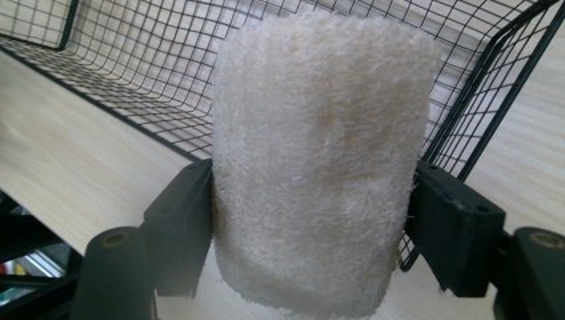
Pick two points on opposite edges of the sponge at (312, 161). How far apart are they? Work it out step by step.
Real size ≈ 5.1 cm
Edge pixels: (214, 143), (410, 179)
Size in pixels = √((410 − 214)² + (179 − 143)²) = 199 px
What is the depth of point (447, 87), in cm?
19.9
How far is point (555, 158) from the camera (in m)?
0.183
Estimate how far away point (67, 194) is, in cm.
31.9
